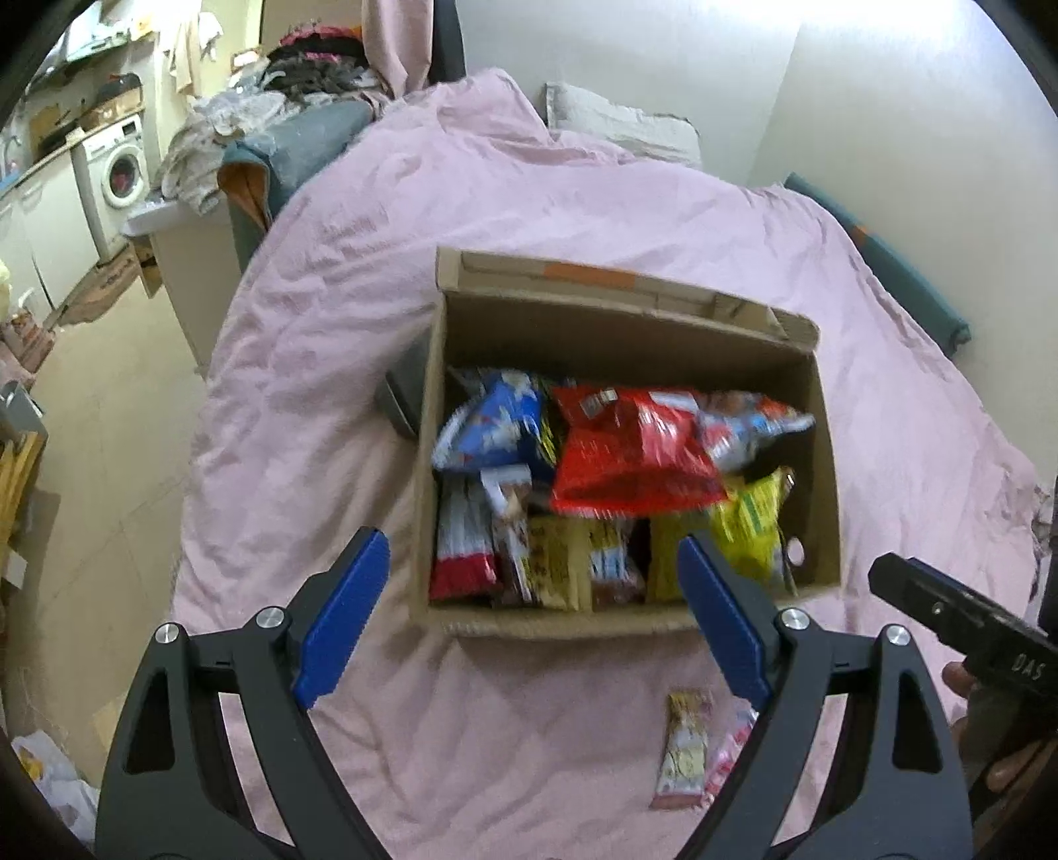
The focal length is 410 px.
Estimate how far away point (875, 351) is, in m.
0.608
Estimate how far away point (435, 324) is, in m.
0.213
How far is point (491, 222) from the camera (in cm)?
53.5
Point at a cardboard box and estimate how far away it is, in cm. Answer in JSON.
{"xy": [549, 317], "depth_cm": 24.4}
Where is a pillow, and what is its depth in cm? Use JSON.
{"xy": [652, 135], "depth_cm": 118.5}
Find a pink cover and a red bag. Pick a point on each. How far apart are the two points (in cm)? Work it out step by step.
Pink cover: at (471, 747), depth ≈ 19.1 cm
Red bag: at (633, 458), depth ≈ 20.9 cm
Difference across the image ≈ 20.3 cm
Depth difference = 20.9 - 19.1 = 1.8 cm
Straight-line distance = sqrt(difference across the image^2 + depth difference^2) = sqrt(20.3^2 + 1.8^2) = 20.4 cm
